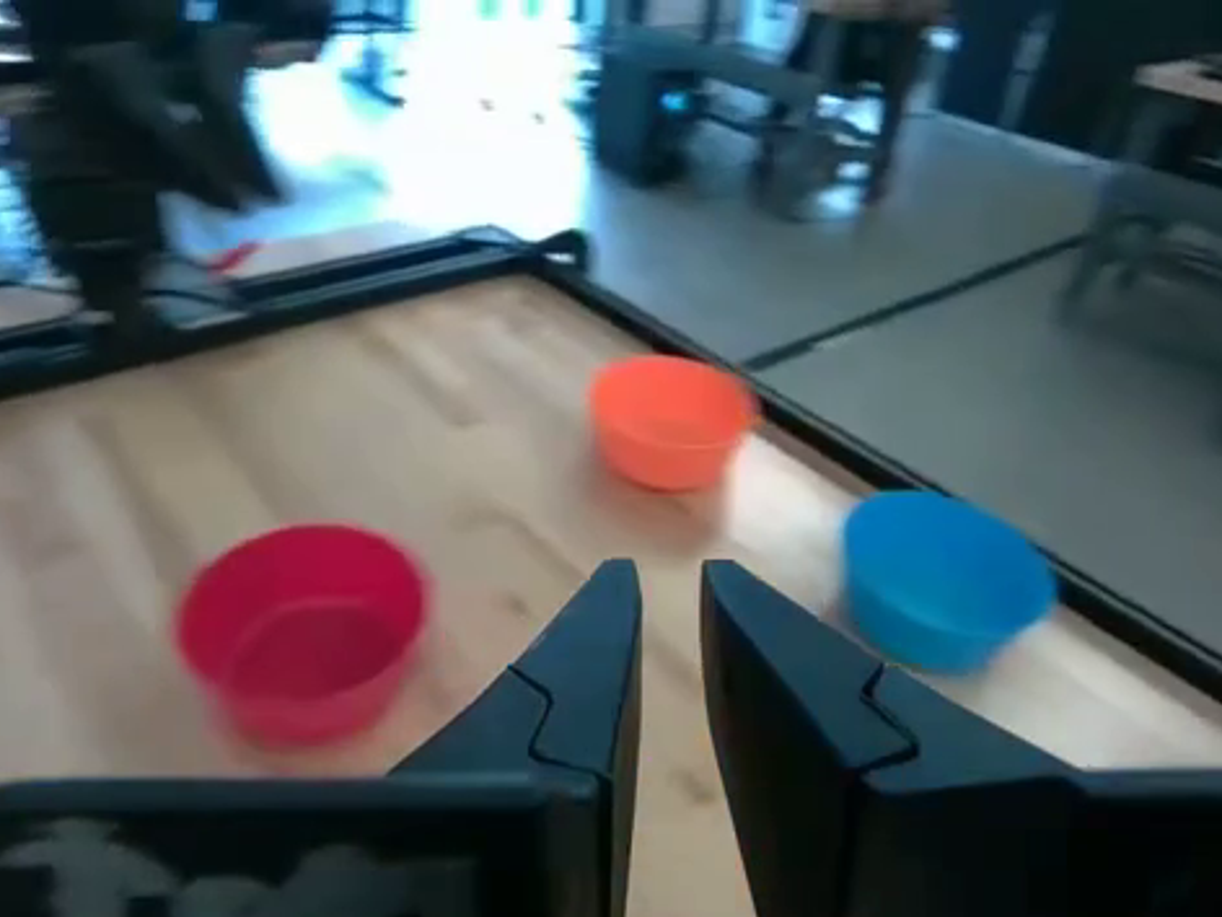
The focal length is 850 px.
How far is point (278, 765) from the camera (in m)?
0.387
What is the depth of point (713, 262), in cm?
311.6
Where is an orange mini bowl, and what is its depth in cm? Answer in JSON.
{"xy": [671, 410], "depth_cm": 64.0}
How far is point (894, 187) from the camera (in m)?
4.044
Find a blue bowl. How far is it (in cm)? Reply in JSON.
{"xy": [948, 584], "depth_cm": 51.8}
